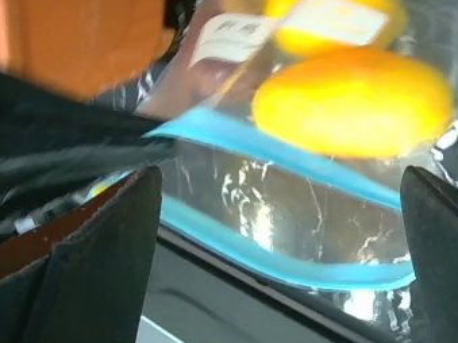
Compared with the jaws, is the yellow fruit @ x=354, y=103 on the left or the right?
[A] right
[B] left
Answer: A
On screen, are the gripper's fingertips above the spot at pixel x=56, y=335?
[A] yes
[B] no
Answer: A
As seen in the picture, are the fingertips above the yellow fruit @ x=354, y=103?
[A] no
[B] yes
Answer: A
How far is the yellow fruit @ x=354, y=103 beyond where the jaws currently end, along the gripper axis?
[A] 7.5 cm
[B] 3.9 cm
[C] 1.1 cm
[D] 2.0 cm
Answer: A
